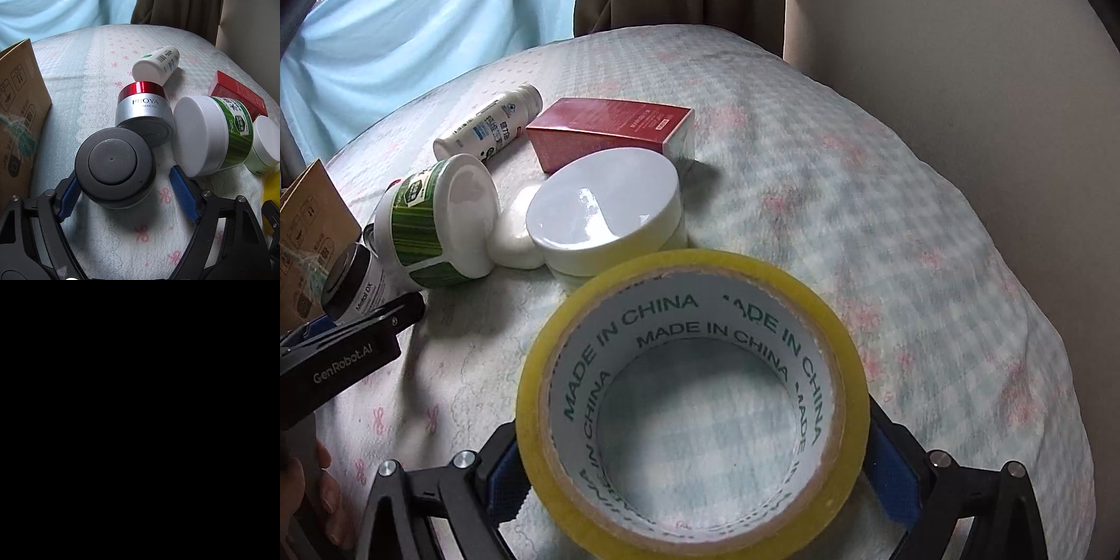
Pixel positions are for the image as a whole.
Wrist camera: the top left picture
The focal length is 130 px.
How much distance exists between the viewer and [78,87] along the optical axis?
0.545 feet

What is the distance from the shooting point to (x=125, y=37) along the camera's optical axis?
11.64 inches

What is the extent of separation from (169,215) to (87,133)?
110mm

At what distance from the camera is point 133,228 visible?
8.6 centimetres

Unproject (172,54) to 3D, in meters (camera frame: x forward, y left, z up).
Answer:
(0.166, -0.052, 0.128)

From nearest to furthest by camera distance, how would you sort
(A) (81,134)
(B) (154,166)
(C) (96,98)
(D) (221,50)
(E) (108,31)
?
(B) (154,166), (A) (81,134), (C) (96,98), (E) (108,31), (D) (221,50)

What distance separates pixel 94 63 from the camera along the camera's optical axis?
0.657 ft

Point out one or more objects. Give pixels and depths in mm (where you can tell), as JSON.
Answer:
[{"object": "small white-lidded jar", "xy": [267, 146]}, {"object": "dark grey jar", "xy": [115, 163], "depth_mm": 72}, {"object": "cloth-covered table", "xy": [85, 86], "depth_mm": 168}, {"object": "green-labelled white-lidded tub", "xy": [213, 133], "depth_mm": 72}, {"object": "white bottle", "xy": [155, 64], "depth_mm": 140}, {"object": "red box", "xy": [239, 96], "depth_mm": 135}]

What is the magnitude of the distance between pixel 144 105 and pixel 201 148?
2.01 inches

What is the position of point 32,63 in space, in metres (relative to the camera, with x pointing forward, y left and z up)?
(0.088, 0.113, 0.081)

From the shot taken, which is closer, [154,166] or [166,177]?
[154,166]

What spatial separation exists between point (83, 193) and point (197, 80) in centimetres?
22.9

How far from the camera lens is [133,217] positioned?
0.091 m

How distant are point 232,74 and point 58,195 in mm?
378

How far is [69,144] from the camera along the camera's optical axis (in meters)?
0.122

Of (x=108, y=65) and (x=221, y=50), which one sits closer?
(x=108, y=65)

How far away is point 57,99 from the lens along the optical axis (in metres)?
0.152

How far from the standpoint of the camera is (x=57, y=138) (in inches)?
4.86
